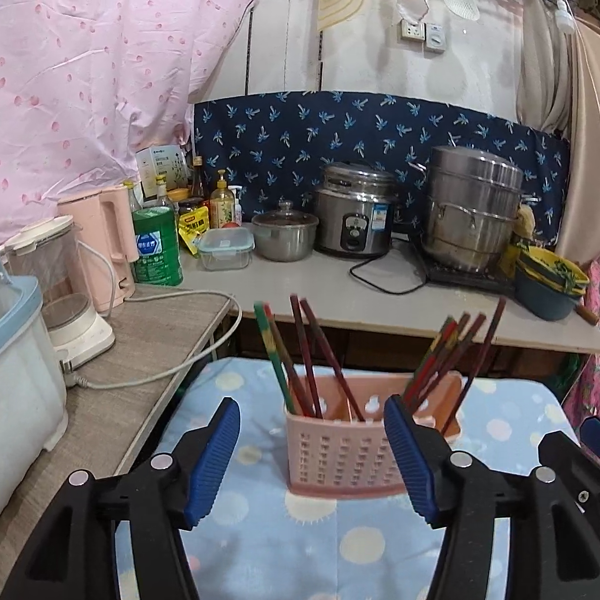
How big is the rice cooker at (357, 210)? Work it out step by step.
Actual size ~ 22.6 cm
Endpoints: (315, 205), (394, 216)
Size in the image = sqrt((394 - 315)**2 + (216 - 205)**2) = 80 px
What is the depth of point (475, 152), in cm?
58.3
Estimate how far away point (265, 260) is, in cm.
82.9
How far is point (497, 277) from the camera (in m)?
0.741
